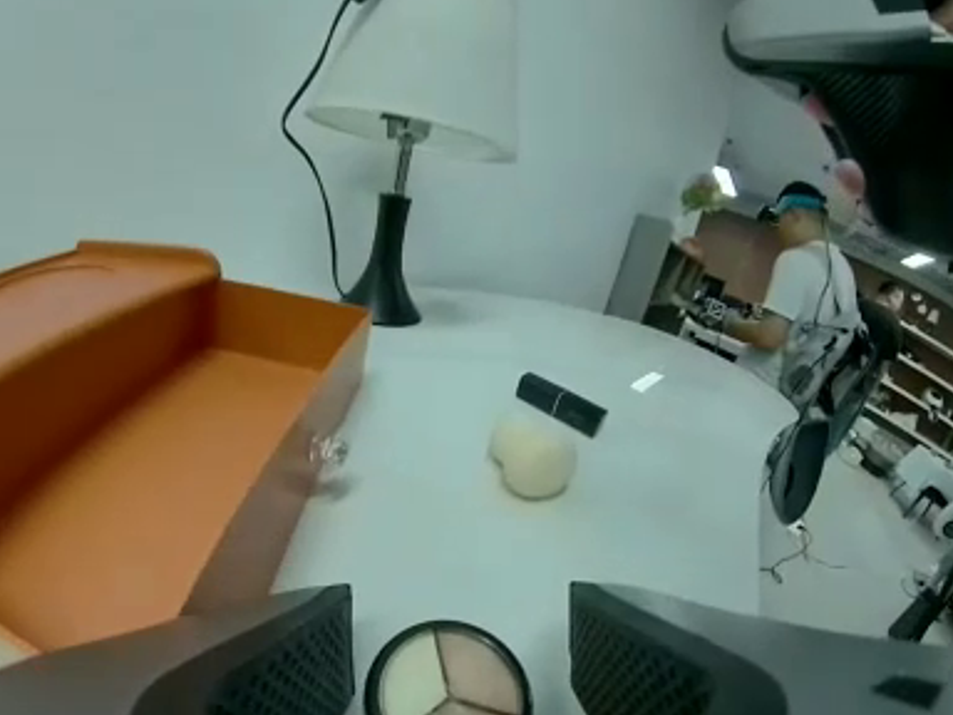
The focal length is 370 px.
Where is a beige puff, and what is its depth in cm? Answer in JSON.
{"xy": [534, 460], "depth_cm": 19.3}
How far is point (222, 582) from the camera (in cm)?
10.3
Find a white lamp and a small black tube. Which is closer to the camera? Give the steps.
White lamp: pixel (410, 73), depth ≈ 23.6 cm
Small black tube: pixel (564, 405), depth ≈ 28.7 cm
Comparison: 23.6 < 28.7
Closer: white lamp
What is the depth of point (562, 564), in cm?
16.7
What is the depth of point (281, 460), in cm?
12.7
